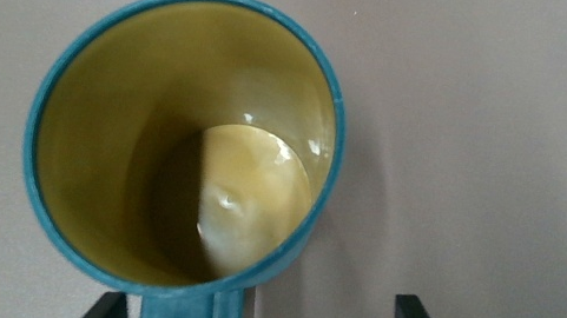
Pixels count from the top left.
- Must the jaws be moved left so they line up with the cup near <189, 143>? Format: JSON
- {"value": true}
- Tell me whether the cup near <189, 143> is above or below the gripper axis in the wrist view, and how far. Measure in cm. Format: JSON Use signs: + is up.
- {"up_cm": 5.2}
